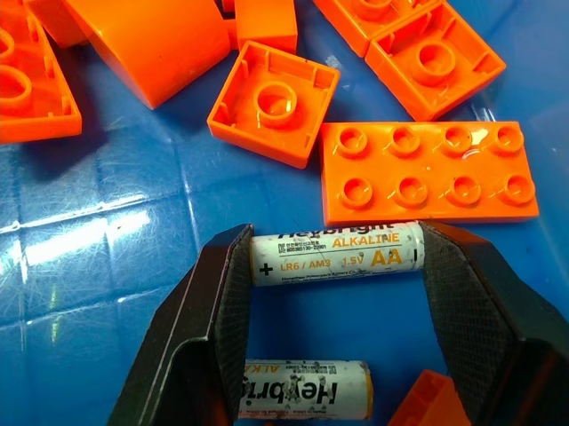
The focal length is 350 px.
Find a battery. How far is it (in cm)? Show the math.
Location: (336, 253)
Edges: (335, 229), (340, 278)
Size in the image = sqrt((340 - 335)**2 + (278 - 229)**2) = 49 px
Actual size ~ 1.4 cm
Distance from the camera = focal length * actual size / size in the image = 350 * 1.4 / 49 = 10.0 cm
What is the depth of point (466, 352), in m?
0.072
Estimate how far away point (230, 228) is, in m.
0.108
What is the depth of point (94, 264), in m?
0.101
